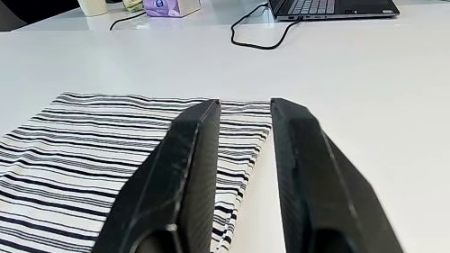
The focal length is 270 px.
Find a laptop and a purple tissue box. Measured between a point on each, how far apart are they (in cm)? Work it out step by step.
Laptop: at (301, 3), depth ≈ 67.4 cm
Purple tissue box: at (163, 3), depth ≈ 72.1 cm
Difference across the image ≈ 35.5 cm
Depth difference = 72.1 - 67.4 = 4.7 cm
Distance = √(difference across the image² + depth difference²) = √(35.5² + 4.7²) = 35.8 cm
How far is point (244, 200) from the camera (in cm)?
22.2
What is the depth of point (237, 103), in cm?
34.6
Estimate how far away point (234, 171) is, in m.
0.25
